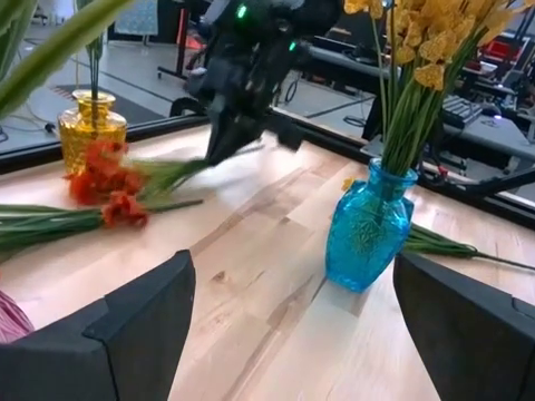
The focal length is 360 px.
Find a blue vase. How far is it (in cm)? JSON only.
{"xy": [370, 223], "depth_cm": 33.0}
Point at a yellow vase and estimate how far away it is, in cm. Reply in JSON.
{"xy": [80, 128], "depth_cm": 38.9}
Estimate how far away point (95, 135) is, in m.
0.393
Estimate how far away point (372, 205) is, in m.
0.329
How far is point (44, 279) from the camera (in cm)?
29.1
